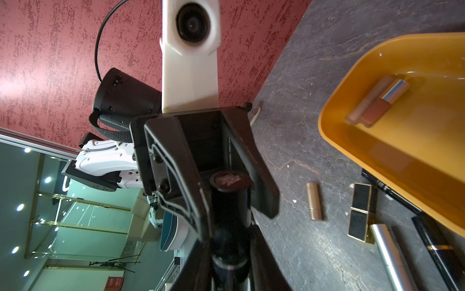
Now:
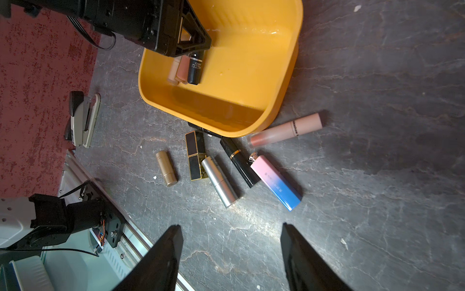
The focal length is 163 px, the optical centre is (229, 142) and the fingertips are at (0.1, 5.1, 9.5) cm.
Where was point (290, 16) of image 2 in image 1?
out of view
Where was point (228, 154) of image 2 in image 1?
[425, 241]
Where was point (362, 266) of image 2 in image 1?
out of view
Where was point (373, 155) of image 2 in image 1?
out of view
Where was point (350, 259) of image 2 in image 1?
out of view
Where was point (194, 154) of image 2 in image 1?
[361, 211]
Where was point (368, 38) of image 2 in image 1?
out of view
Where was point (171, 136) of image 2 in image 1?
[327, 172]
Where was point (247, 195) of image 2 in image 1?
out of view
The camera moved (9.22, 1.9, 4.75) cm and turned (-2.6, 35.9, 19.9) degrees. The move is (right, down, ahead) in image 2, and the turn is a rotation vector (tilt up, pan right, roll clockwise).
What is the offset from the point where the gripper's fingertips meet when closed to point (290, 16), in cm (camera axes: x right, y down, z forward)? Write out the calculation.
In image 1: out of view, so can't triangulate
Estimated depth ≈ 18.7 cm
Right of the camera ≈ 7.1 cm
Down from the camera ≈ -13.4 cm
Offset = (right, down, depth) − fingertips = (7.1, -13.4, 18.7) − (0.1, 5.1, 9.5) = (7.0, -18.5, 9.2) cm
Would the fingertips close on that exact spot? no
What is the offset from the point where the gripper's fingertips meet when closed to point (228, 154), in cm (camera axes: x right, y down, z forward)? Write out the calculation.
In image 1: (425, 241)
Lens distortion: small
Corrected for the turn = (425, 241) rotated by (2.6, -35.9, -19.9) degrees = (282, 166)
Disparity in x = 282 − 228 = 54 px
Pixels from centre = 282 − 229 = 53 px
Depth = (focal length × move right − pixels from centre × move ahead) / disparity = (163 × 9.22 − 53 × 4.75) / 54 = (1502.86 − 251.75) / 54 = 1251.11 / 54 = 23.2 cm
Right of the camera = (x − centre x) × depth / focal length = (228 − 229) × 23.2 / 163 = -0.1 cm
Down from the camera = (y − centre y) × depth / focal length = (154 − 142) × 23.2 / 163 = 1.7 cm
Offset = (right, down, depth) − fingertips = (-0.1, 1.7, 23.2) − (0.1, 5.1, 9.5) = (-0.2, -3.4, 13.7) cm
Would the fingertips close on that exact spot? no
